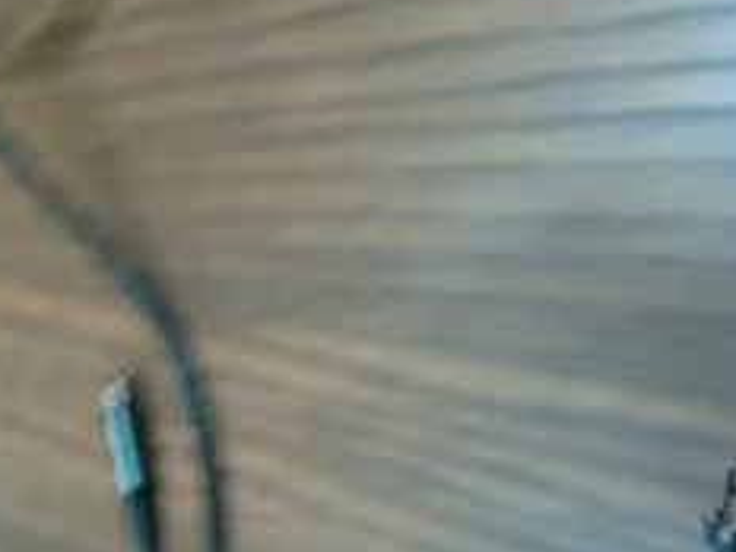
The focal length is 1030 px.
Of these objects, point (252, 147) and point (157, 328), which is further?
point (157, 328)

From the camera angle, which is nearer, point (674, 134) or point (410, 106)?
point (674, 134)

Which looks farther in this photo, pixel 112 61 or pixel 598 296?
pixel 112 61

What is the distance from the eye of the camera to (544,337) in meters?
0.213

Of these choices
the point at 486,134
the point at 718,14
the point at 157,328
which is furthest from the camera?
the point at 157,328

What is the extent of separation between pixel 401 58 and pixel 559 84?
0.034 metres

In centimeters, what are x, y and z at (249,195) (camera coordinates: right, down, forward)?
(-2.8, -1.9, 24.1)

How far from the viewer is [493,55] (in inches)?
8.26

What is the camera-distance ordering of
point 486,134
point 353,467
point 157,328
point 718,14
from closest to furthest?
1. point 718,14
2. point 486,134
3. point 353,467
4. point 157,328

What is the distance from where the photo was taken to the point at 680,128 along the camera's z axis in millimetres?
196

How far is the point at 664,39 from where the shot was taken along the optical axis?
19.5 cm

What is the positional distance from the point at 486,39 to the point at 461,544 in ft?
0.347

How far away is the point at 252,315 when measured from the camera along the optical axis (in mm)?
245

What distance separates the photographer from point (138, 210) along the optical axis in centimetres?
25.8

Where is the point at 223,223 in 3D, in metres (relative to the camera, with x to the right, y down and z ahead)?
(-0.035, -0.013, 0.246)

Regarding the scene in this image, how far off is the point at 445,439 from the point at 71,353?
109 millimetres

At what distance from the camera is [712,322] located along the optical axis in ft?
0.650

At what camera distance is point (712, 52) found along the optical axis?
0.191 meters

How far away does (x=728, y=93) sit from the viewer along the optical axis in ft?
0.628

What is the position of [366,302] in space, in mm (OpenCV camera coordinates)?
(-1, 6, 230)

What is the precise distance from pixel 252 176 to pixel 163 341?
51 mm

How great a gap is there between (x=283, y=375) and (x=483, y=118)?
0.077 m

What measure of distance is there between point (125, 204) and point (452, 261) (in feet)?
0.296
